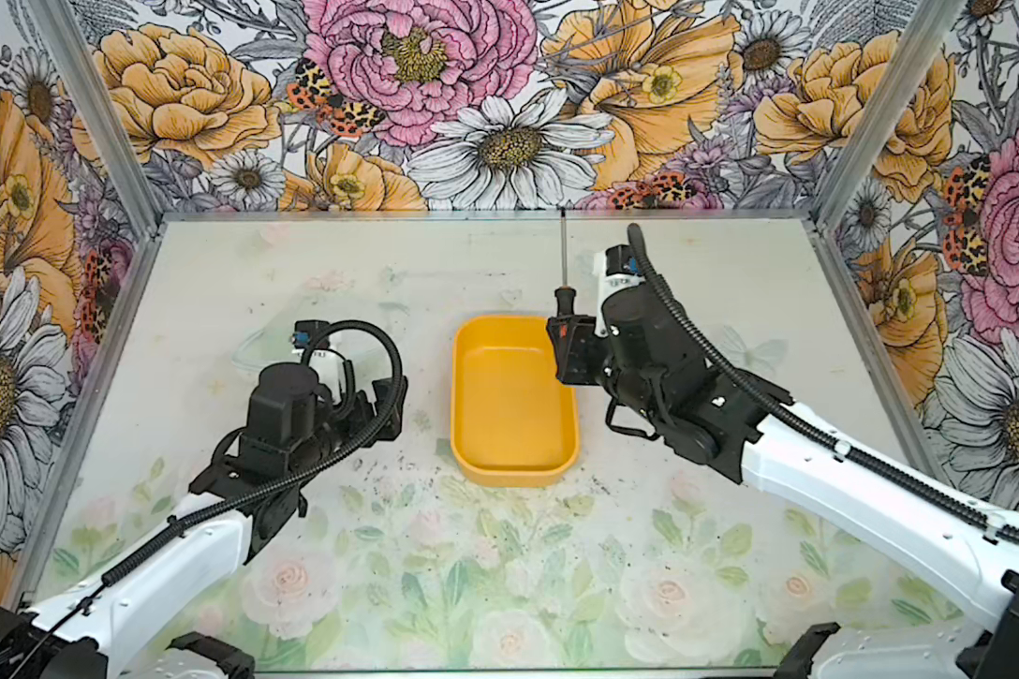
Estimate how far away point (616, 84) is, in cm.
109.0
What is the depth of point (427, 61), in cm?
105.0
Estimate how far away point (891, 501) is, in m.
0.482
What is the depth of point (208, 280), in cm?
115.0
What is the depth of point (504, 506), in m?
0.912
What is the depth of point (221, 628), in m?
0.815
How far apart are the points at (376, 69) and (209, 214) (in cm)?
44.2
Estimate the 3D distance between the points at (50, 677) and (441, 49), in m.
0.871
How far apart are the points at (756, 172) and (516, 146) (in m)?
0.421
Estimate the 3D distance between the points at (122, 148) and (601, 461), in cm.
87.6
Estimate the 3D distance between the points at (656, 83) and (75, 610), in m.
0.972
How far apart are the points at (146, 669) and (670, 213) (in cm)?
104.7
